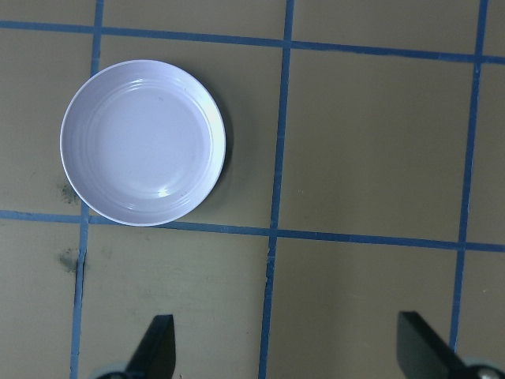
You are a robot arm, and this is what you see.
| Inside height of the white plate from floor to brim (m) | 0.022m |
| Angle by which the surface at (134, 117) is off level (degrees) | 2 degrees |
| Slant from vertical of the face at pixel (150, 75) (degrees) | 52 degrees |
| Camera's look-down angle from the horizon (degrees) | 89 degrees |
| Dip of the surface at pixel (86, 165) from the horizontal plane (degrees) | 30 degrees |
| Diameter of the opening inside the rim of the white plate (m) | 0.188m |
